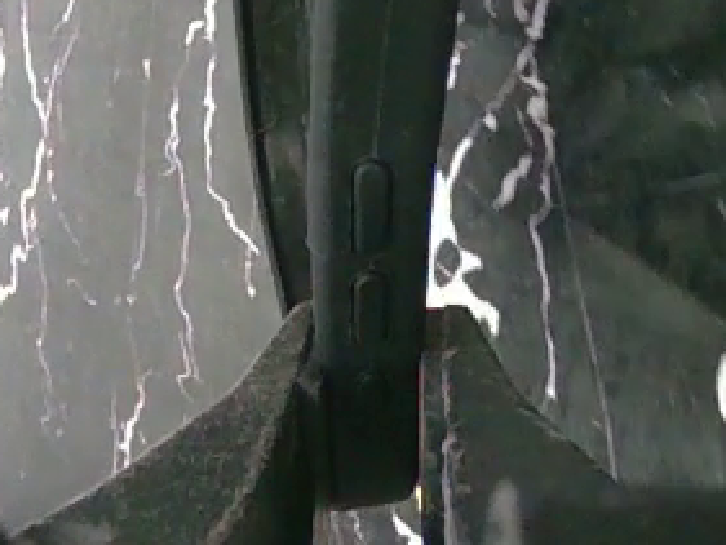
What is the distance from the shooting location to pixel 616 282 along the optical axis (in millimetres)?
180

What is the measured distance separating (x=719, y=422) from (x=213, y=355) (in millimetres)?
127

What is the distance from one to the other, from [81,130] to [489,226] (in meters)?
0.133

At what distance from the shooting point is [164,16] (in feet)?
0.835

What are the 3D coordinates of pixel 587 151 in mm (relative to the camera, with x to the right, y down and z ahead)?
(36, -20, 178)

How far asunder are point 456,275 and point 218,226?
71 mm

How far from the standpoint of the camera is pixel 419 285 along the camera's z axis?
0.112 metres

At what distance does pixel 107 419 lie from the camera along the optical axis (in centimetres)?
30.2

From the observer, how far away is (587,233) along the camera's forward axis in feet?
0.595

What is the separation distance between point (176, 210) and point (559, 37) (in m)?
0.117

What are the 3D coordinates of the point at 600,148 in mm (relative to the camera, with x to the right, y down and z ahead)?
(38, -20, 176)

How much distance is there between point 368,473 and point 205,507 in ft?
0.168

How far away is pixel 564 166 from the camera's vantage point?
182 mm

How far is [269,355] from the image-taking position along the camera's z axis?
12.2 cm

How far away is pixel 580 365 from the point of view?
0.190 meters

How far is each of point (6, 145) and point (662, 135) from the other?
205 millimetres

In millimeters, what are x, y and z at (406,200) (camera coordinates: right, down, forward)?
(4, -7, 105)

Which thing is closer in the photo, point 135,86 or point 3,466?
point 135,86

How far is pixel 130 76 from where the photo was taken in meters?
0.267
